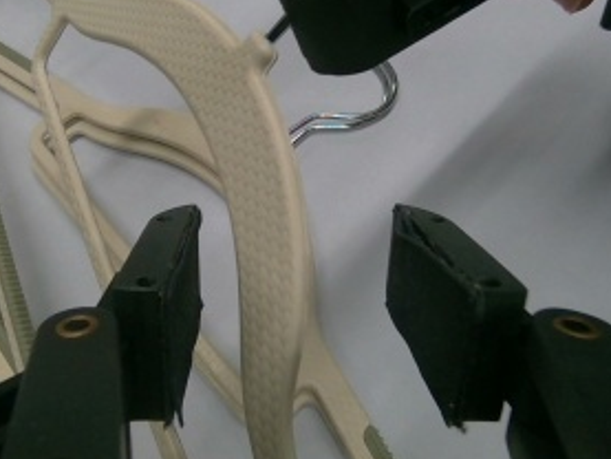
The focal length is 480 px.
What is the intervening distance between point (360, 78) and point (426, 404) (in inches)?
5.76

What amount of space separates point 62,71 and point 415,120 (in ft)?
0.56

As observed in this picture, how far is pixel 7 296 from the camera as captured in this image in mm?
169

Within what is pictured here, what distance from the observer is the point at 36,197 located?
19.0 cm

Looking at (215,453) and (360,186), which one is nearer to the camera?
(215,453)

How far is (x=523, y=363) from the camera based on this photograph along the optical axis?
7.4 cm

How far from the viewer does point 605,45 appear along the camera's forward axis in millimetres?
251

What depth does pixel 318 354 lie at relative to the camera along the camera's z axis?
173 millimetres

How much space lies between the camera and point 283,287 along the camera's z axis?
0.08 m

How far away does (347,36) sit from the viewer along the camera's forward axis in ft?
0.33

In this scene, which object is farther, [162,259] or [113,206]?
[113,206]

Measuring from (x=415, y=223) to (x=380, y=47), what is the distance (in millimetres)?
39

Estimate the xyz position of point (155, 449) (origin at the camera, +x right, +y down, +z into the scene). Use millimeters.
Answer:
(-50, 73, 156)

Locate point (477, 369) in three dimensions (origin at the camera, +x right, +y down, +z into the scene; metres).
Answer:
(0.026, 0.022, 0.079)

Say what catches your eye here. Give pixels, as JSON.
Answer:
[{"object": "cream plastic hanger", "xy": [241, 159]}]

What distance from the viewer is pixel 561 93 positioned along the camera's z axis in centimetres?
23.6

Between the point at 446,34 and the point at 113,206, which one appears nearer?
the point at 113,206

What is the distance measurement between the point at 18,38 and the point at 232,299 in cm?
18.0
